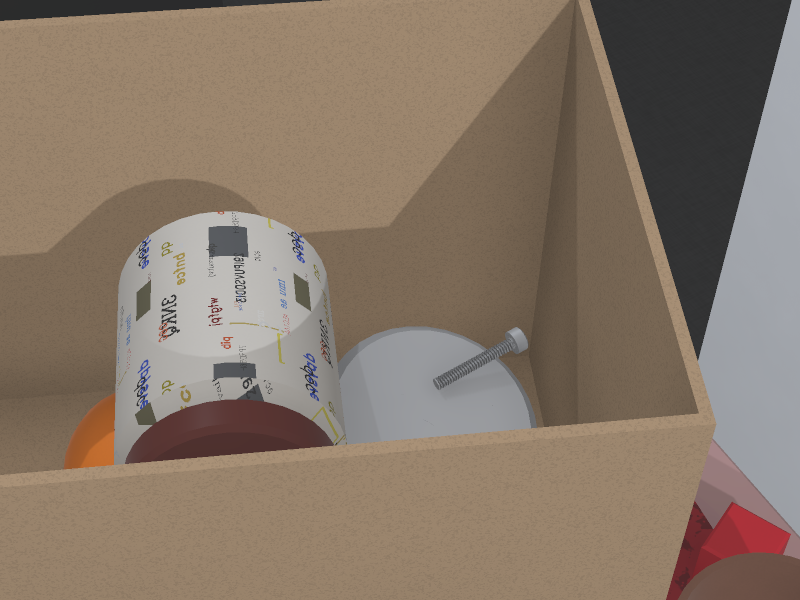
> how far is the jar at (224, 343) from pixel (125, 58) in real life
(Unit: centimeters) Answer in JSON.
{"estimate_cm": 12.2}
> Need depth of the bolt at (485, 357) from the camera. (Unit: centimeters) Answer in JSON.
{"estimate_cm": 62.9}
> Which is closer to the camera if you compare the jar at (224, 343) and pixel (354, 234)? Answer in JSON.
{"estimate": "jar at (224, 343)"}
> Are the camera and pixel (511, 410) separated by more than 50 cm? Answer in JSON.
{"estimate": true}
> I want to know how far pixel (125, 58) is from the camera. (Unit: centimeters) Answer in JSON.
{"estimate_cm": 60.0}
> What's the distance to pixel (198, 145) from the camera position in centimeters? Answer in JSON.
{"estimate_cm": 63.8}
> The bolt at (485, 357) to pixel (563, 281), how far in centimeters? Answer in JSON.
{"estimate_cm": 6.1}
